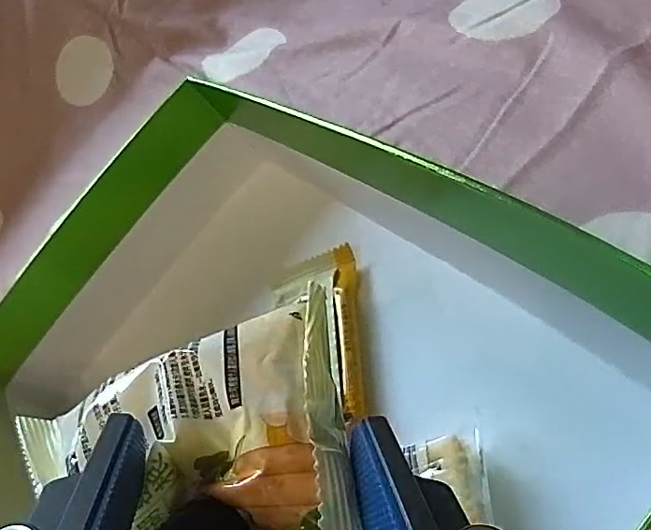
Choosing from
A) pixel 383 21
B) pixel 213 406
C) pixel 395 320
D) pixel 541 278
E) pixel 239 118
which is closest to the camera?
pixel 213 406

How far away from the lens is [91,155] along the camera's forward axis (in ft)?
1.509

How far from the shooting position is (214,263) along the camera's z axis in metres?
0.302

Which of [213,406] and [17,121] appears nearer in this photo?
[213,406]

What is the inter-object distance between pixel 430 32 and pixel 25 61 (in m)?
0.403

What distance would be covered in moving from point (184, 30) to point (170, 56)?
26mm

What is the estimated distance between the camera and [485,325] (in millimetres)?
205

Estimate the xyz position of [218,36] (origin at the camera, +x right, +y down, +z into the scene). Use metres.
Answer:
(-0.083, -0.187, 0.440)

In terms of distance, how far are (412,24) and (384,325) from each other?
20.7cm

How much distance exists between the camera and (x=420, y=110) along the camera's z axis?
29.3 cm

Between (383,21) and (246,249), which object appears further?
(383,21)

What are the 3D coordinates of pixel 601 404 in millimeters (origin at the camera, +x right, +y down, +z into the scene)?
(90, 44, 167)

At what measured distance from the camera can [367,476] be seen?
0.104 meters

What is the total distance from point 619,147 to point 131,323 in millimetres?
266

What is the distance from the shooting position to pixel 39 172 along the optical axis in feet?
1.660

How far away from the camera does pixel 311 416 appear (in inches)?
4.69

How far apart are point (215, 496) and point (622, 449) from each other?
0.404 ft

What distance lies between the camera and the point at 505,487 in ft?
0.555

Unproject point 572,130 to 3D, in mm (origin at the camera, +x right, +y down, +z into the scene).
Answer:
(112, -60, 237)

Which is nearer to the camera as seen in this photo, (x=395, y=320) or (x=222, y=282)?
(x=395, y=320)

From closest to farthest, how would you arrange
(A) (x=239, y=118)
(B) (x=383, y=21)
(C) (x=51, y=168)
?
(A) (x=239, y=118) → (B) (x=383, y=21) → (C) (x=51, y=168)

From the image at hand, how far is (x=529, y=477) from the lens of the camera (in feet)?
0.549

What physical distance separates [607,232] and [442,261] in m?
0.068
